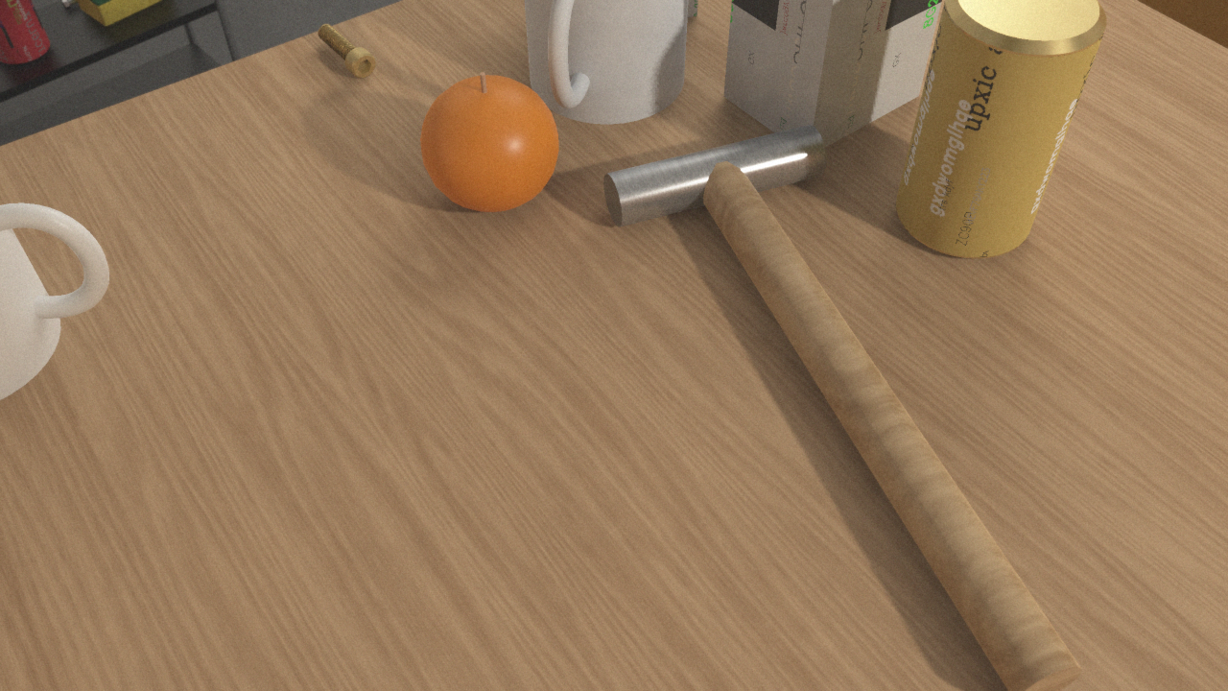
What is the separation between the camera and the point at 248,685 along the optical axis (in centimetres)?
40.0

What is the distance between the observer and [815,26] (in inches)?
21.25

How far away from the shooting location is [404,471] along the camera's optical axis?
46.1cm

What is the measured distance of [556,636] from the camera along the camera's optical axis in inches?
16.22

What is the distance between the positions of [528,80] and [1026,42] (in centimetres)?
28.7

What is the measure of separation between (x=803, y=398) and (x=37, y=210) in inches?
12.81

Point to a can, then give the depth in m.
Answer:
(994, 120), 0.477 m

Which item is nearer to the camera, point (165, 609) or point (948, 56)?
point (165, 609)

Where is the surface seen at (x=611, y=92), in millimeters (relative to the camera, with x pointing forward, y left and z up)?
(596, 1, 135)

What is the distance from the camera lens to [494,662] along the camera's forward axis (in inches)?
15.96

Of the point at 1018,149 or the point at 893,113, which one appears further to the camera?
the point at 893,113

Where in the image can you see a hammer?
(854, 388)

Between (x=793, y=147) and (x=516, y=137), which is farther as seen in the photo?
(x=793, y=147)

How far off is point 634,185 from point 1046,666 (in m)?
0.282

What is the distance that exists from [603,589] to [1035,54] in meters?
0.273

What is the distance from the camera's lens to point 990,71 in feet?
1.517

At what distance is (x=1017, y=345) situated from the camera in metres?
0.505

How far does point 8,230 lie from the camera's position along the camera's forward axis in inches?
18.55

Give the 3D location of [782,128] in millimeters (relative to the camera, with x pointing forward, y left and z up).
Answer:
(598, -90, 116)
